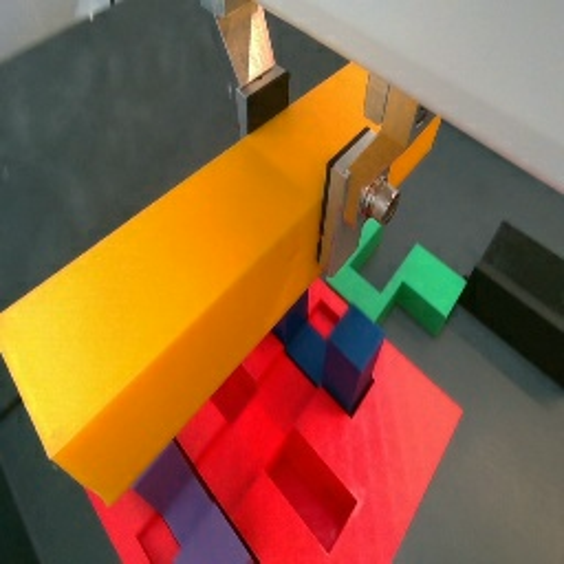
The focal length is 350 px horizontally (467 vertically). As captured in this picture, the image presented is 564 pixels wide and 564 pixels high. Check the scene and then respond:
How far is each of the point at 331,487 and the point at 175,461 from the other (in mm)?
123

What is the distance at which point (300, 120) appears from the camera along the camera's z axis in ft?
0.511

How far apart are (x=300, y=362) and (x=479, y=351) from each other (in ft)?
0.641

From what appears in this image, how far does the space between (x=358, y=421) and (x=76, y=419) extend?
224 millimetres

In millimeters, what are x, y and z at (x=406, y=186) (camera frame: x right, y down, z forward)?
(179, -101, 469)

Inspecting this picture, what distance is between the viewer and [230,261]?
11.5 cm

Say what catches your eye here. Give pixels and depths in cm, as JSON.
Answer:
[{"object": "board", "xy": [333, 468], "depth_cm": 25.5}]

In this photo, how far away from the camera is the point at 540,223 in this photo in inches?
16.99

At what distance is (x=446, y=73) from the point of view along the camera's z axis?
0.057m

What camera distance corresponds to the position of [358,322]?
0.246m

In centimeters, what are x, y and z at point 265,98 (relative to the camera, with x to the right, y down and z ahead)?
(-0.4, -6.0, 14.7)

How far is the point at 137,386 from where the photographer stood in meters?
0.096

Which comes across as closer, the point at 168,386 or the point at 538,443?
the point at 168,386

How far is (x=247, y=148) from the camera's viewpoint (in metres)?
0.143

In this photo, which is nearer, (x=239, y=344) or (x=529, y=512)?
(x=239, y=344)

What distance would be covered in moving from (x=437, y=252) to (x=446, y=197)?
0.258 feet

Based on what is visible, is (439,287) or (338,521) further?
(439,287)

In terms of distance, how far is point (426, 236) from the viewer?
0.426 metres
